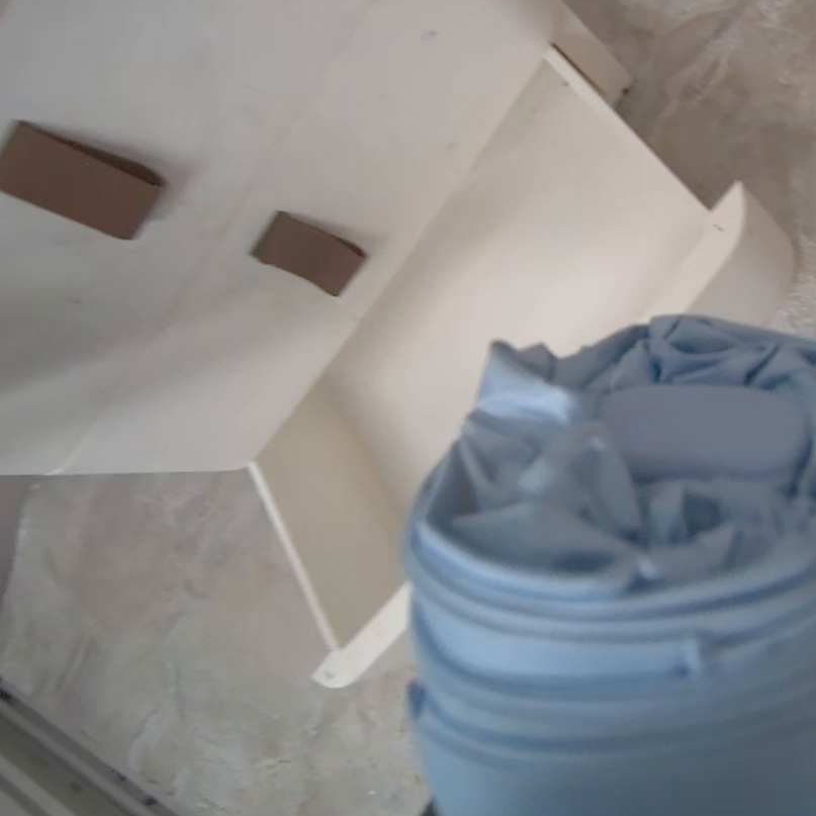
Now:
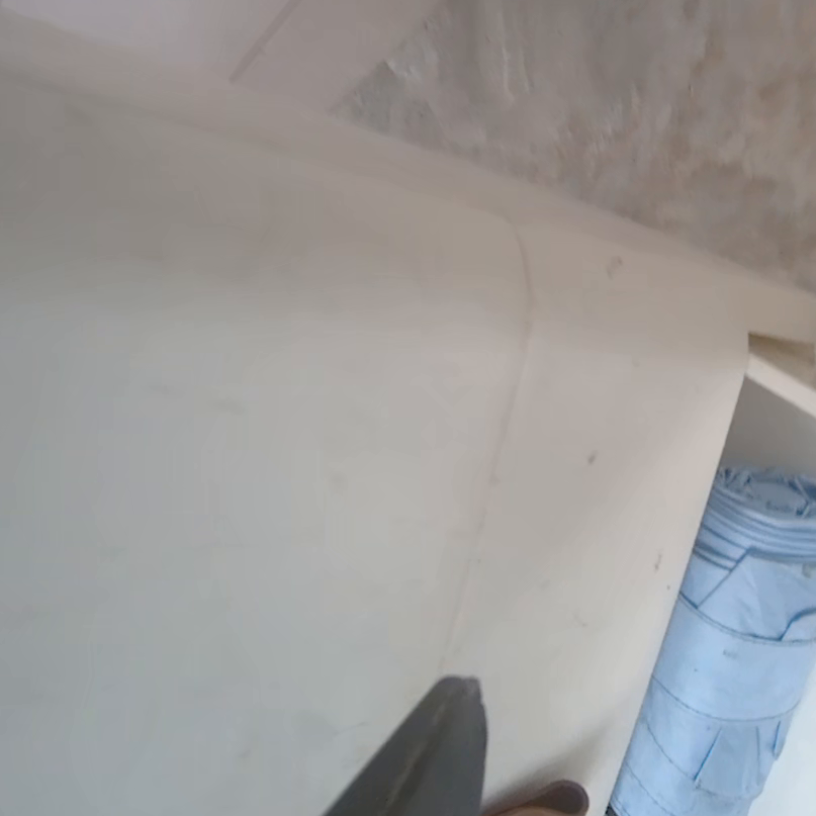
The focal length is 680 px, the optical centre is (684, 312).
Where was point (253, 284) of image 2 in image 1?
out of view
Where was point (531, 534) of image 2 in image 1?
[381, 52]
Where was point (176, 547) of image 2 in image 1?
out of view
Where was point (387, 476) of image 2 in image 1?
out of view
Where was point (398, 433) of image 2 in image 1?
out of view
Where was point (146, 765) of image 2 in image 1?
[157, 17]
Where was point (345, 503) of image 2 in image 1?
out of view
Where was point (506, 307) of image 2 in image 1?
out of view
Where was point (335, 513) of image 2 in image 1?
out of view
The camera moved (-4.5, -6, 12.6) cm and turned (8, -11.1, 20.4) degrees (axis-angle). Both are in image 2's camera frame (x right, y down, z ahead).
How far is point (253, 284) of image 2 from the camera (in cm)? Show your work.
Match in image 1: out of view, so can't triangulate
Depth by eye ≈ 9.0 cm
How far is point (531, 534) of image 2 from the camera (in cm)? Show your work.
Match in image 1: (381, 52)
Lens distortion: small, but non-square pixels can throw off triangulation
Depth by eye ≈ 14.1 cm
